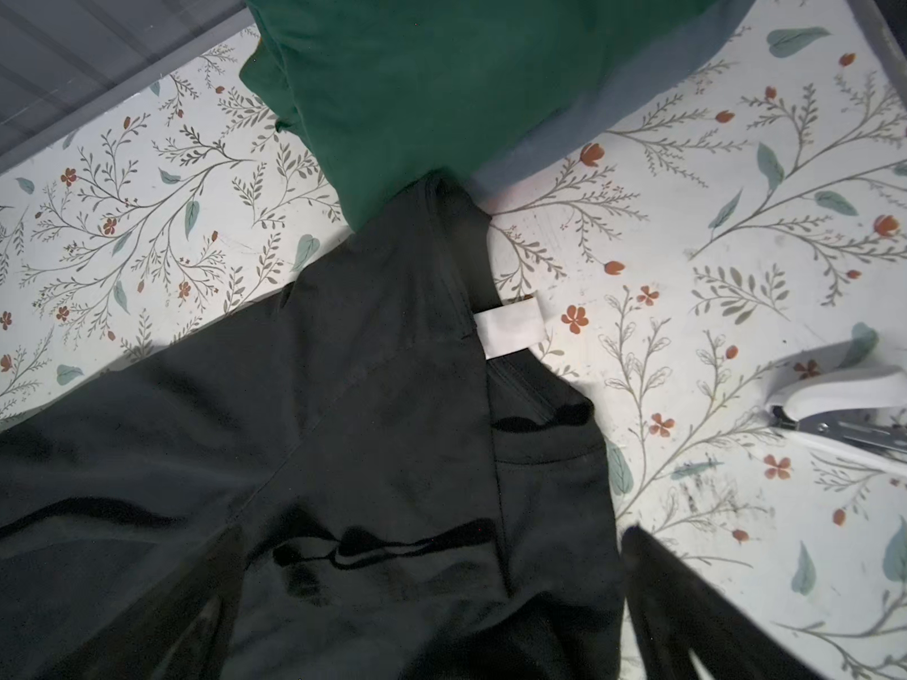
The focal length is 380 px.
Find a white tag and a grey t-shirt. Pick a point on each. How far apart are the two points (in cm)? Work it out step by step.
White tag: pixel (511, 326), depth ≈ 25.8 cm
Grey t-shirt: pixel (585, 135), depth ≈ 23.1 cm
Difference in the image plane ≈ 11.6 cm
Depth difference = 25.8 - 23.1 = 2.7 cm
Total distance = √(difference in the image plane² + depth difference²) = √(11.6² + 2.7²) = 11.9 cm
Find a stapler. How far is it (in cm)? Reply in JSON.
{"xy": [844, 412], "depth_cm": 19.9}
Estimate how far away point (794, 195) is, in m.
0.23
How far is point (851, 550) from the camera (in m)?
0.21
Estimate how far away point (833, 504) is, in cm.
21.1
